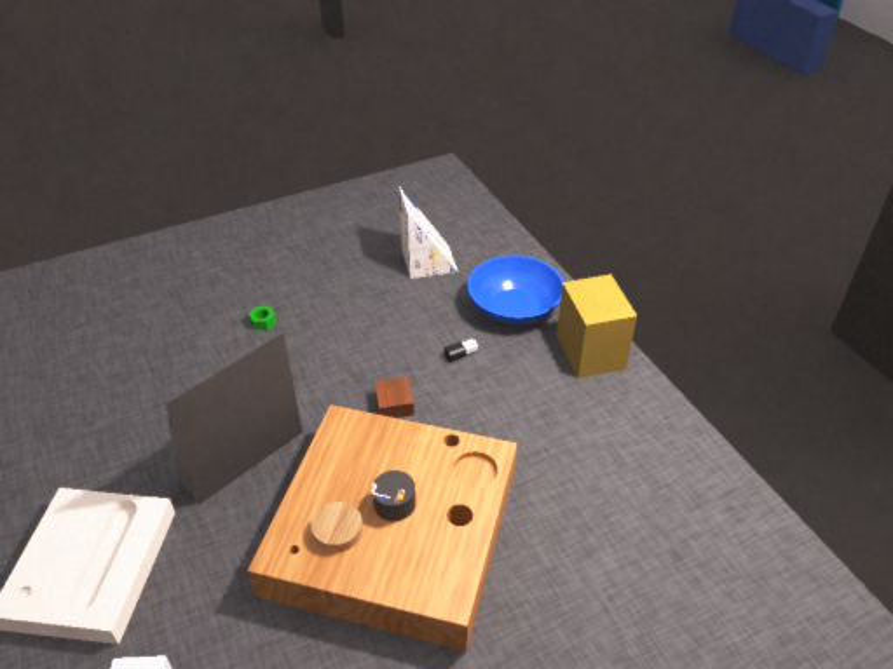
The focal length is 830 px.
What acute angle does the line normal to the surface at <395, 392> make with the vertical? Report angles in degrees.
~0 degrees
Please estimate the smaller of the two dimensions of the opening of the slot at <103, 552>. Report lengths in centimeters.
~2.3 cm
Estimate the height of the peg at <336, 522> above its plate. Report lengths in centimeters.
~1.2 cm
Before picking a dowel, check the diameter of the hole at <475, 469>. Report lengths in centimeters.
~4.0 cm
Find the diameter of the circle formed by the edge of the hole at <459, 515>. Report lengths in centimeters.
~2.3 cm
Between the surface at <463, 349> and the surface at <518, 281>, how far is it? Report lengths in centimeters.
~13.6 cm
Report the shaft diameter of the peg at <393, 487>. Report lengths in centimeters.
~3.6 cm
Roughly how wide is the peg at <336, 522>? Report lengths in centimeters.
~4.2 cm
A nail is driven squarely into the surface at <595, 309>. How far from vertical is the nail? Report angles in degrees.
~0 degrees
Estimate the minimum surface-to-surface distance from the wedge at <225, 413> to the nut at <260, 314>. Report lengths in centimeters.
~12.7 cm
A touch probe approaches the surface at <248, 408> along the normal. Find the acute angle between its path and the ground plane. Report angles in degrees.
~0 degrees
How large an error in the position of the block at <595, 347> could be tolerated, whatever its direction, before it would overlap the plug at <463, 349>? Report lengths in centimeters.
~9.2 cm
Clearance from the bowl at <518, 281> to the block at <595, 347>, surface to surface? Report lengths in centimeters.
~1.0 cm
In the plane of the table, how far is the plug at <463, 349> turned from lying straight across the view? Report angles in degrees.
~28 degrees
